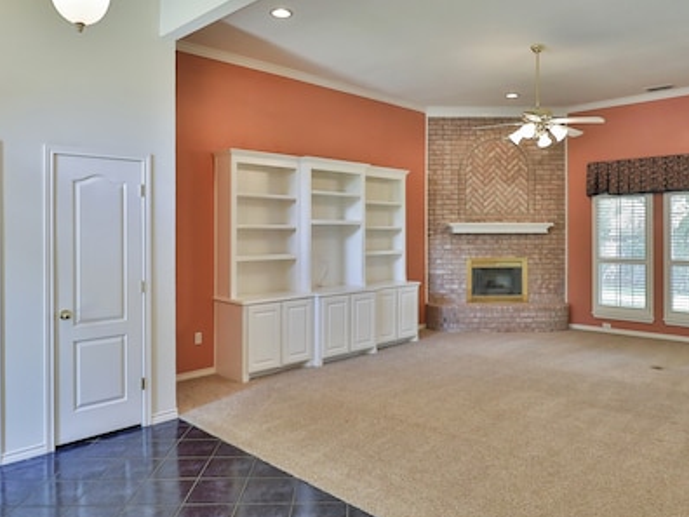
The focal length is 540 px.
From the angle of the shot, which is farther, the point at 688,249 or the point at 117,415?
the point at 688,249

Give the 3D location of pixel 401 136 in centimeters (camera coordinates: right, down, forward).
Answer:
(80, -173, 745)

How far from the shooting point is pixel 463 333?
747 centimetres

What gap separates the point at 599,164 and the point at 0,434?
735 cm

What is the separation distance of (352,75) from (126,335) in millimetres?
3858

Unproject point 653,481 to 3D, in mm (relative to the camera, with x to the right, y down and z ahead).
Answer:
(1814, 1297, 3208)

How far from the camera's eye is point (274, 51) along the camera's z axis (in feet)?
17.6

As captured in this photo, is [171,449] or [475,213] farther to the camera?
[475,213]

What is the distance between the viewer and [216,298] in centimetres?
550

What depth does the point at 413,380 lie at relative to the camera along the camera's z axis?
5294 mm

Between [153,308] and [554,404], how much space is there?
11.0 ft

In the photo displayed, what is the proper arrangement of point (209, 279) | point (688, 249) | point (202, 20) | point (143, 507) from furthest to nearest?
point (688, 249)
point (209, 279)
point (202, 20)
point (143, 507)

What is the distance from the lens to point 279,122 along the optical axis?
6.00 m

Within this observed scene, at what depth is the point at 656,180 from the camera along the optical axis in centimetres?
686

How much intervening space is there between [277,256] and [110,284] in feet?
6.64

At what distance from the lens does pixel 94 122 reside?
381 cm

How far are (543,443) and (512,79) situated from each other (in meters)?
4.23

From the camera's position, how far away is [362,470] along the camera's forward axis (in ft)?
11.3

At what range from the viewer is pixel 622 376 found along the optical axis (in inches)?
211

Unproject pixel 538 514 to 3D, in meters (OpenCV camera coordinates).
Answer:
(1.02, 1.33, 2.89)

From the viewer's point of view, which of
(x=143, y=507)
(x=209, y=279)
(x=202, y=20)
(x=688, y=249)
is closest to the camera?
(x=143, y=507)

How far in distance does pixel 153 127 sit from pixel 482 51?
3.24m

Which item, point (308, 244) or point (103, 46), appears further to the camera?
point (308, 244)
